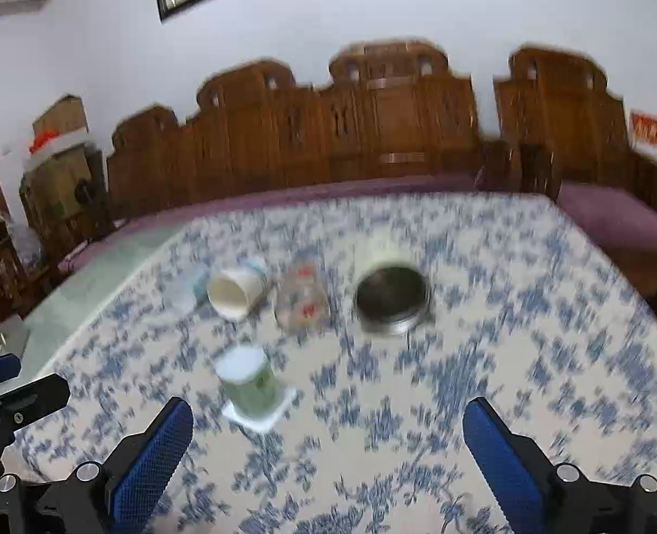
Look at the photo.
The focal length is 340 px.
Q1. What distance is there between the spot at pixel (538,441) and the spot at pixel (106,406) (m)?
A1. 0.487m

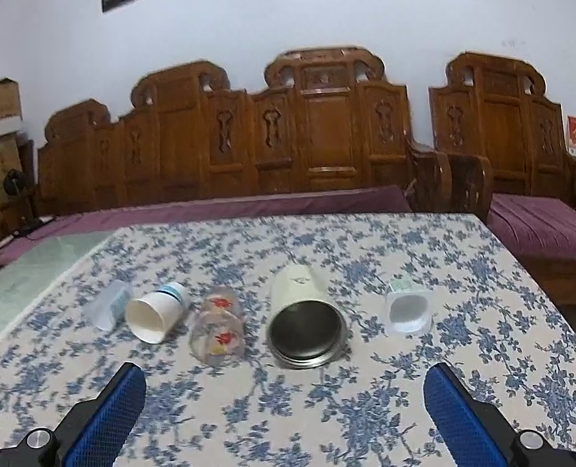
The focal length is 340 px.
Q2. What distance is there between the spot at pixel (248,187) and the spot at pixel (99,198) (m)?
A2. 0.877m

